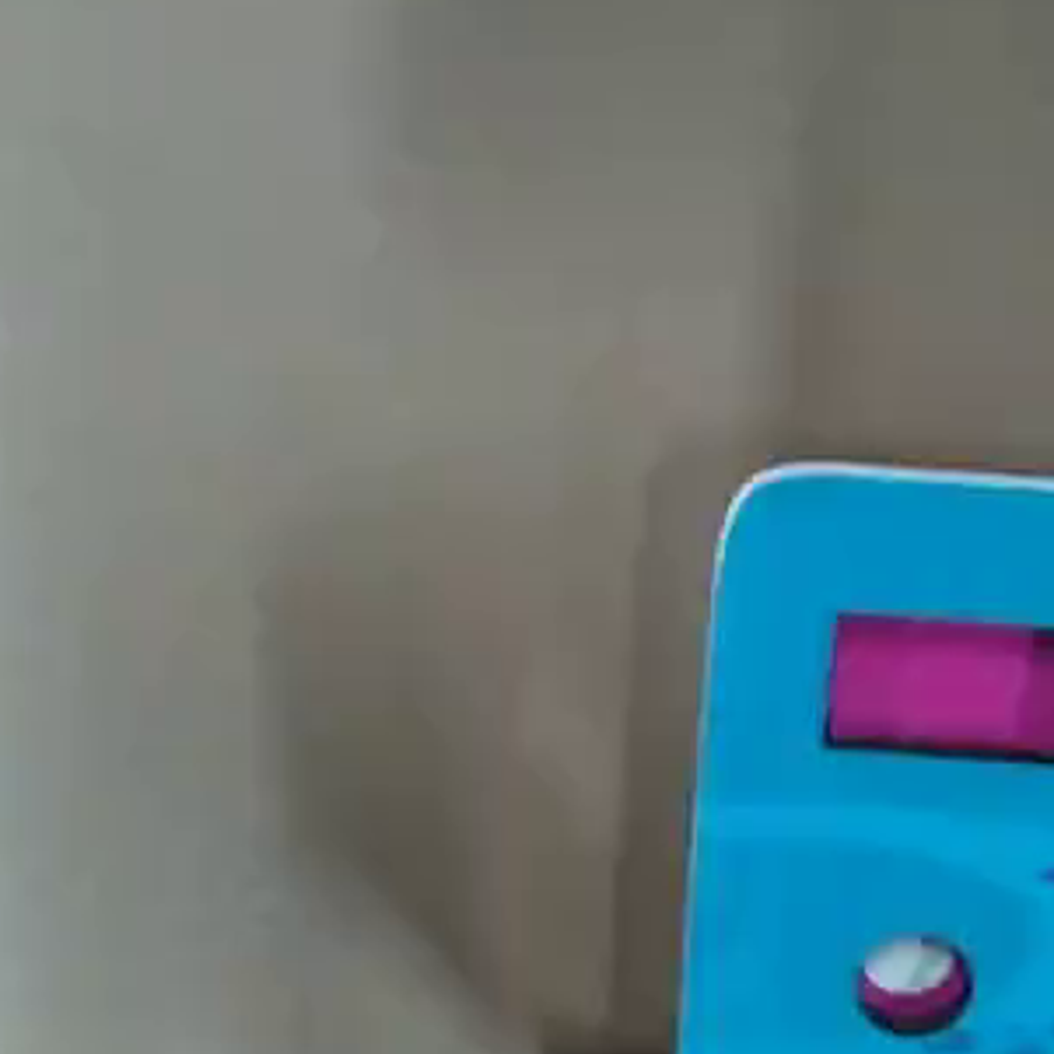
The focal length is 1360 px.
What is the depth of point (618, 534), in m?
0.135
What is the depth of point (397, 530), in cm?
13.6
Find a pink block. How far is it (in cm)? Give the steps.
Pixel: (968, 688)
Endpoints: (952, 751), (963, 625)
Size in the image = √((963 − 952)² + (751 − 625)²) = 126 px
True size ≈ 1.2 cm
Distance = focal length × true size / size in the image = 1360 × 1.2 / 126 = 13.0 cm
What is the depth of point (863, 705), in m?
0.129
